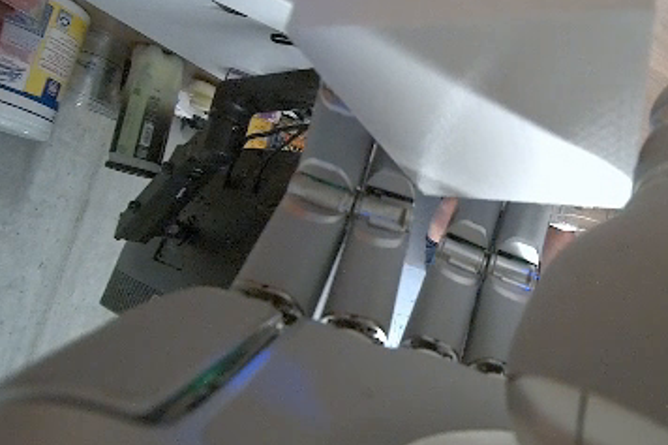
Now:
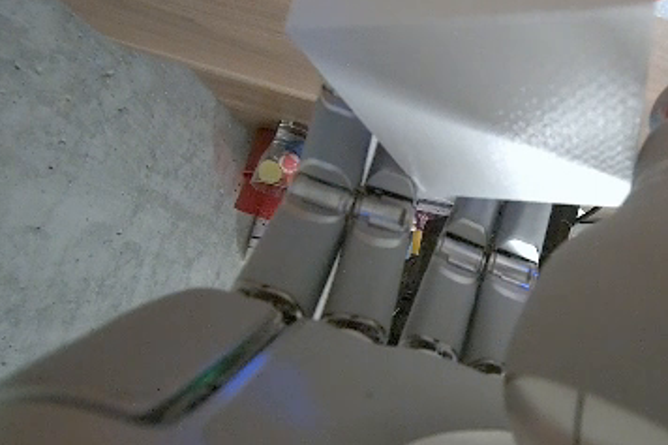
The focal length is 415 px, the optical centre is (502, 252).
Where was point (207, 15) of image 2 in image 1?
out of view
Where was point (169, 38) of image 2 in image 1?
out of view
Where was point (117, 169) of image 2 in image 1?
out of view
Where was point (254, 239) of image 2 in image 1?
out of view
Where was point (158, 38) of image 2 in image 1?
out of view
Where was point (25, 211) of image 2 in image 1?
out of view
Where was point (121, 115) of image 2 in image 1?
out of view
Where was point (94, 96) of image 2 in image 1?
out of view
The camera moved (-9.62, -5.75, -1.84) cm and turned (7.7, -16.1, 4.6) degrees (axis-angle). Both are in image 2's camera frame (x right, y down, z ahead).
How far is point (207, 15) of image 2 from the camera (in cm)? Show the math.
In image 1: out of view, so can't triangulate
Depth by eye ≈ 35.5 cm
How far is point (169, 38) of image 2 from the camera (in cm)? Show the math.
In image 1: out of view, so can't triangulate
Depth by eye ≈ 40.3 cm
